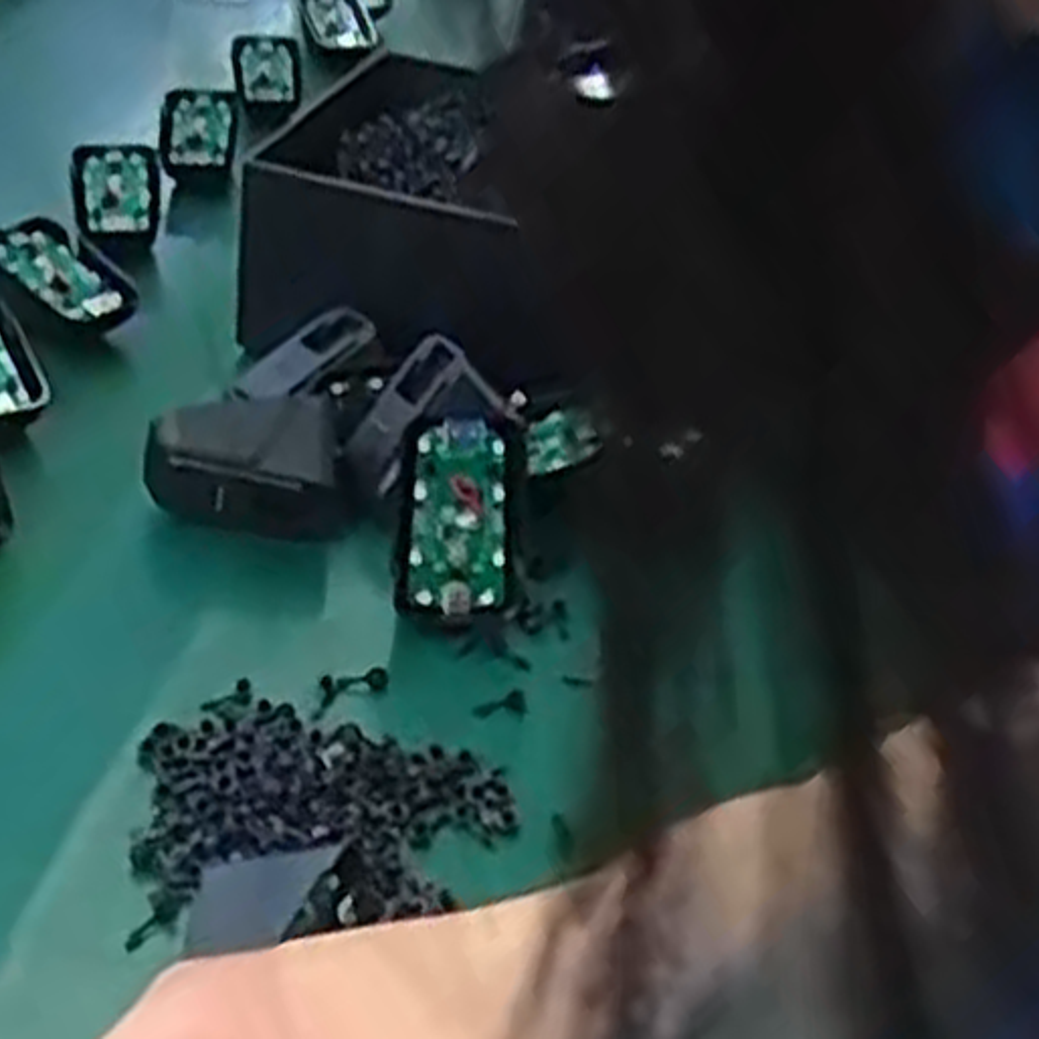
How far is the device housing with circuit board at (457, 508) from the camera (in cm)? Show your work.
Edges: (455, 416), (453, 626)
Actual size ~ 7.1 cm
Apparent size = sqrt((455 - 453)**2 + (626 - 416)**2) = 210 px
Focal length ~ 1540 px
Distance from the camera = focal length * actual size / apparent size = 1540 * 7.1 / 210 = 52.1 cm
